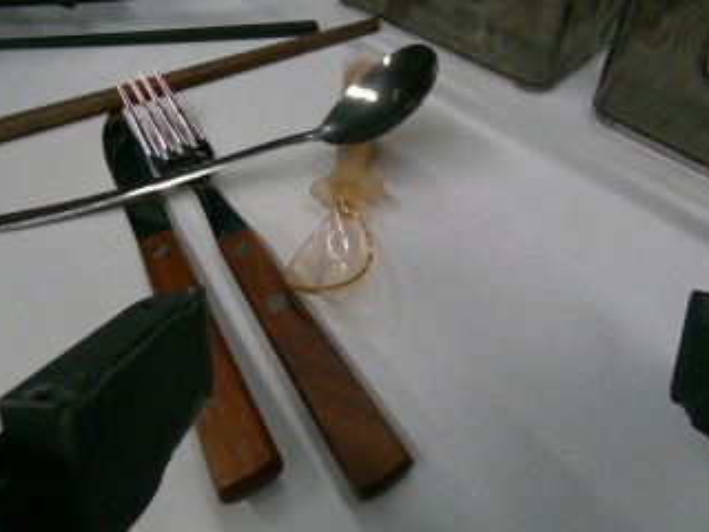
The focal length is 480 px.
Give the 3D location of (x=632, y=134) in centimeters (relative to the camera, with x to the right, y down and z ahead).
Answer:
(11.1, -5.3, 18.3)

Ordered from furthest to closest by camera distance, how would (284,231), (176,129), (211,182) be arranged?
(176,129), (211,182), (284,231)

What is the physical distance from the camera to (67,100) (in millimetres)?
241

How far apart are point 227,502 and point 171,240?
9.1 cm

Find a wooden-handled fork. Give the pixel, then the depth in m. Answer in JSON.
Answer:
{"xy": [160, 123], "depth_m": 0.226}

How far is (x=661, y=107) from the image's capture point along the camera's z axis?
0.553 ft

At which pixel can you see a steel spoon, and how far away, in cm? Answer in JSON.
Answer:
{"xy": [388, 83], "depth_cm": 16.7}

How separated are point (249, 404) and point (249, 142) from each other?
0.122 meters

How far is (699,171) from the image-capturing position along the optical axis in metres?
0.167

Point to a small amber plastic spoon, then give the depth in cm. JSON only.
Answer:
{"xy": [337, 249], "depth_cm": 16.3}

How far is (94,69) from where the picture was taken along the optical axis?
0.881 ft

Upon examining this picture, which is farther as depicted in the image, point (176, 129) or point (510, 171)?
point (176, 129)

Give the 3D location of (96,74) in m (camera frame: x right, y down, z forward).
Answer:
(-0.136, -0.102, 0.265)

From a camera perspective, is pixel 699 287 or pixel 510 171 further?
pixel 510 171

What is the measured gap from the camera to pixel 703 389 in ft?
0.245

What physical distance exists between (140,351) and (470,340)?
0.097 meters

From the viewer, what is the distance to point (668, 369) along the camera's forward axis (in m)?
0.126

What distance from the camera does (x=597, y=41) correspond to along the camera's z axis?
0.697 feet

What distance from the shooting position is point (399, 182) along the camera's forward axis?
18.5 centimetres
